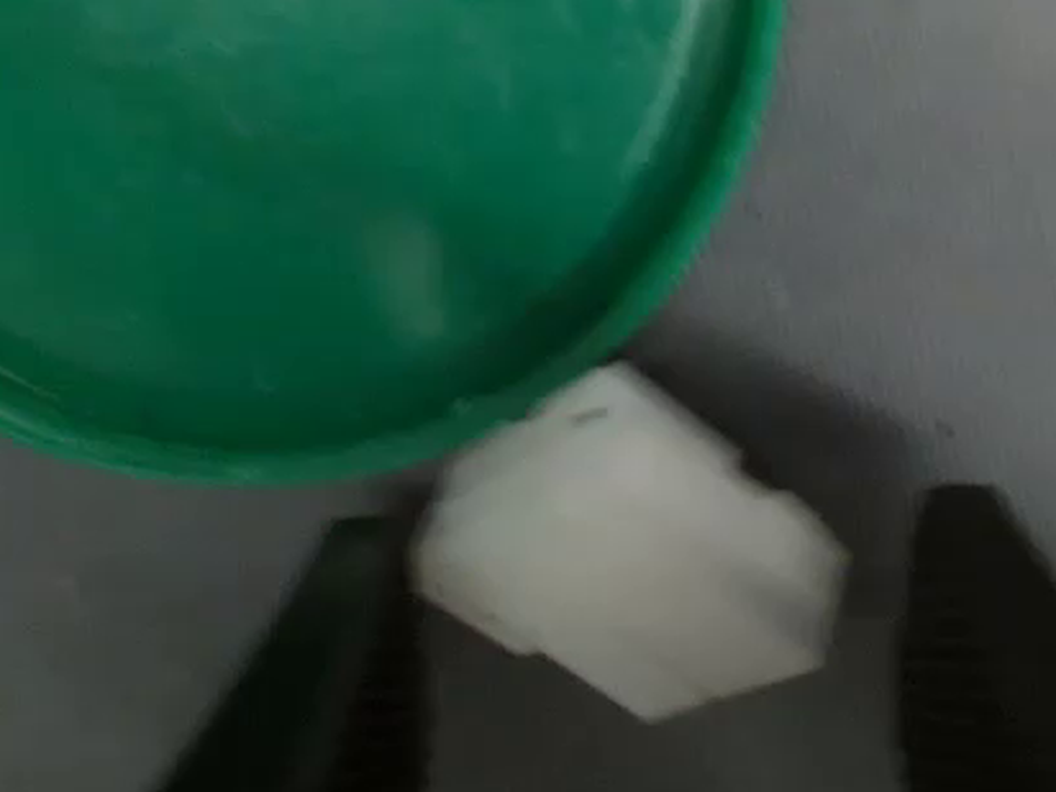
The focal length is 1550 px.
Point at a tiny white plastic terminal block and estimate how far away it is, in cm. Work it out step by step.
Pixel: (598, 539)
Edges: (482, 444), (776, 680)
Span in the image = √((776 - 482)² + (680 - 444)²) = 377 px
Real span ≈ 2.9 cm
Distance = focal length · real span / span in the image = 1550 · 2.9 / 377 = 11.9 cm
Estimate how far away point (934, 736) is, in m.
0.11
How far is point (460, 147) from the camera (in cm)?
12.5
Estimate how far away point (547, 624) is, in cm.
12.1
